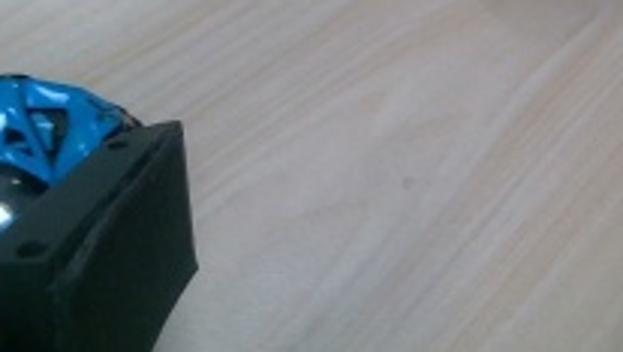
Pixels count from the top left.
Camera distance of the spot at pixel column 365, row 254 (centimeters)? Approx. 17.7 centimeters
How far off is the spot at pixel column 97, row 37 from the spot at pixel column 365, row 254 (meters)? Approx. 0.106 meters
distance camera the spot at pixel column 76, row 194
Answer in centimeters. Approx. 7.6 centimeters
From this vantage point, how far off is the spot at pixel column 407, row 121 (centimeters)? Approx. 19.6 centimeters
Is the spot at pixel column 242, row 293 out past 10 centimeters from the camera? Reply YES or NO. YES
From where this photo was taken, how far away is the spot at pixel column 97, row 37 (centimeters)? Approx. 20.5 centimeters
